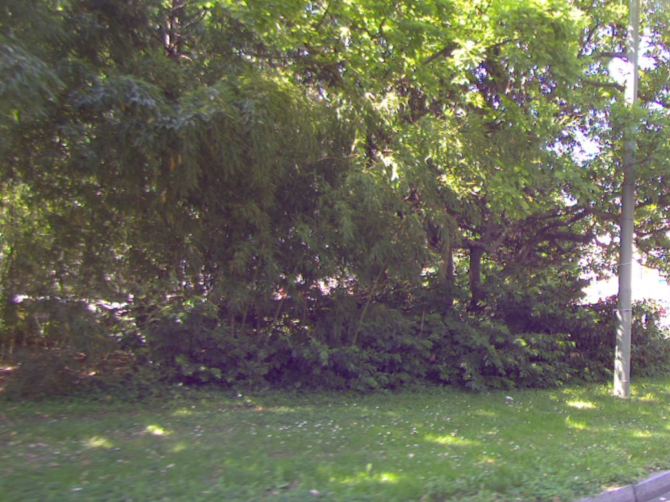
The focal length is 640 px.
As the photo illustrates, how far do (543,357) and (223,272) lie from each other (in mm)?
5252

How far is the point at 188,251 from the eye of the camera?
8573 millimetres

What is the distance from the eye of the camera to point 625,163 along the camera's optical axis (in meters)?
9.25

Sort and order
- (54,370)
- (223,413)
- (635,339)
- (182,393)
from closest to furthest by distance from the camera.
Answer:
(223,413), (182,393), (54,370), (635,339)

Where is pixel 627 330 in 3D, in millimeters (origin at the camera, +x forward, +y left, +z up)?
(11129, -5415, -1388)

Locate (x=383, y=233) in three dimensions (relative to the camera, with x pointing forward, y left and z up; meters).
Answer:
(9.07, -0.70, 0.23)

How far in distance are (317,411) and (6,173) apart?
20.0 ft

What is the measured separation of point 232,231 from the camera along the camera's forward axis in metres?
9.06

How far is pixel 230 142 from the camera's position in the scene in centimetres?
822

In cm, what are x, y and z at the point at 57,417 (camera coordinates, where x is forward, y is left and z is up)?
(642, 261, -154)

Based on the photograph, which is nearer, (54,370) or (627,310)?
(54,370)

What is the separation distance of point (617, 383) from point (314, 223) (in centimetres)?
506

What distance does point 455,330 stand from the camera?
10.9 m

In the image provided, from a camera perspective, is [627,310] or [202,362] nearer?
[202,362]

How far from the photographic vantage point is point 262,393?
803 cm

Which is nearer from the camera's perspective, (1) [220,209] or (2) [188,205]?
(2) [188,205]

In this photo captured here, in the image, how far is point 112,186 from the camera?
27.3 feet

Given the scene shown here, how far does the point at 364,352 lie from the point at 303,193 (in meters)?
2.51

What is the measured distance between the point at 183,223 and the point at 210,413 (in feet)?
9.25

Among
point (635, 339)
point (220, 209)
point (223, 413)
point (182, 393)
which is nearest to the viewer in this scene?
point (223, 413)

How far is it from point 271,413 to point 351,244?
289cm

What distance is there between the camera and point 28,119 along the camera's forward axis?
859 cm

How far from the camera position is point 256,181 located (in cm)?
883
